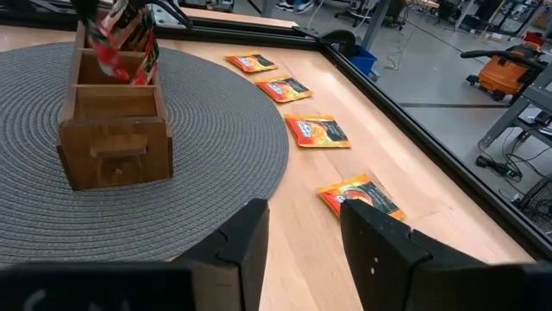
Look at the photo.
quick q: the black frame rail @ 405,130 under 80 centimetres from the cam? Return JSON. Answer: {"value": true}
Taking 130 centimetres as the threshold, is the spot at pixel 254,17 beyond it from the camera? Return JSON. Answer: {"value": false}
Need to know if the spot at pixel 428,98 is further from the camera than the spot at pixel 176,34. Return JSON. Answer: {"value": true}
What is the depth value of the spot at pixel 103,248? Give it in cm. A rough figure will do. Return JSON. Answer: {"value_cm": 20}
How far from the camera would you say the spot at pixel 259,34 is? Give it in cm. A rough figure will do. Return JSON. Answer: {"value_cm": 56}
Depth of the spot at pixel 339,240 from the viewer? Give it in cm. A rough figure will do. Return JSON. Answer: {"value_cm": 25}
